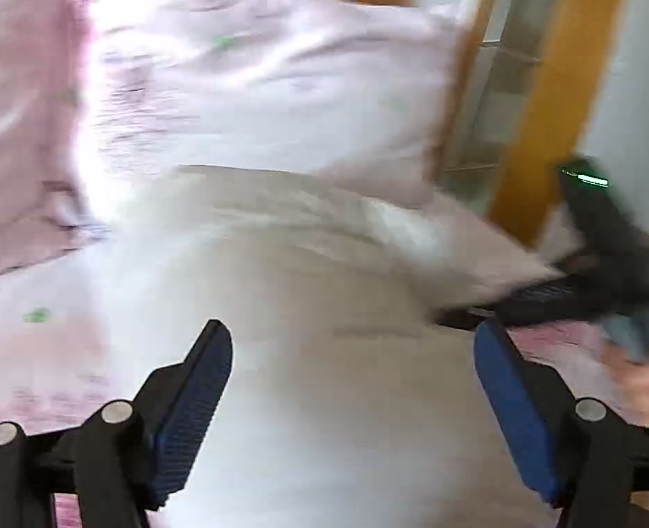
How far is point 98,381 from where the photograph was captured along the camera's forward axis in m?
0.306

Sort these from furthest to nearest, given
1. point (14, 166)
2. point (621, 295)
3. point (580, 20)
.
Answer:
point (580, 20)
point (14, 166)
point (621, 295)

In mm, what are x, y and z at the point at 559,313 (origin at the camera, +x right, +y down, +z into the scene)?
(137, 32, 223)

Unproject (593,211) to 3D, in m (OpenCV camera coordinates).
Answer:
(0.162, -0.029, 0.219)

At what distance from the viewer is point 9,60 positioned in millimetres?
311

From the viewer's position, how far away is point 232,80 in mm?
419

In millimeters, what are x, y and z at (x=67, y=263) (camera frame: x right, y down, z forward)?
(-281, 5, 404)

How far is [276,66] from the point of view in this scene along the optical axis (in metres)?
0.428

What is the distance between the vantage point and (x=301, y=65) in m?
0.437

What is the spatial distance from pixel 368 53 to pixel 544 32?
4.439 ft

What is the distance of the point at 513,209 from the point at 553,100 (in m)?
0.472

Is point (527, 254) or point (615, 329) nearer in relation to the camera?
point (615, 329)

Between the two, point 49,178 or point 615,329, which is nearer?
point 615,329

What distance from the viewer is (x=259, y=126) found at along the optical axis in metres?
0.452

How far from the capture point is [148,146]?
0.413 m

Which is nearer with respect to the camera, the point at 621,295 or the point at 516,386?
the point at 516,386

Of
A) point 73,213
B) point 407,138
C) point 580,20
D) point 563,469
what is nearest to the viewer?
point 563,469

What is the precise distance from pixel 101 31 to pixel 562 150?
5.173 feet

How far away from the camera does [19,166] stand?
36.3 cm

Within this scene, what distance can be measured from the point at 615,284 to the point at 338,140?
370 mm

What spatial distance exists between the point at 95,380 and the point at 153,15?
34.5cm

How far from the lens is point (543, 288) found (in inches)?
8.82

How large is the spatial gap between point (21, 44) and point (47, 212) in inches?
7.41
